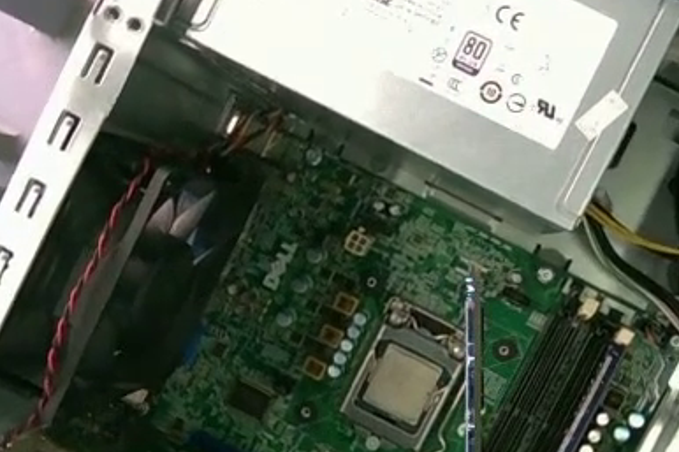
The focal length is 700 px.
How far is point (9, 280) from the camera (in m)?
0.204
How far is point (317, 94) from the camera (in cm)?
21.4
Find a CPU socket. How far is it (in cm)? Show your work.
Position in the image: (407, 380)
Opposite edges: (382, 436), (437, 319)
Size in pixels = sqrt((437 - 382)^2 + (436 - 319)^2) = 129 px
True size ≈ 6.5 cm
Depth = focal length * true size / size in pixels = 700 * 6.5 / 129 = 35.3 cm
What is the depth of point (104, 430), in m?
0.320
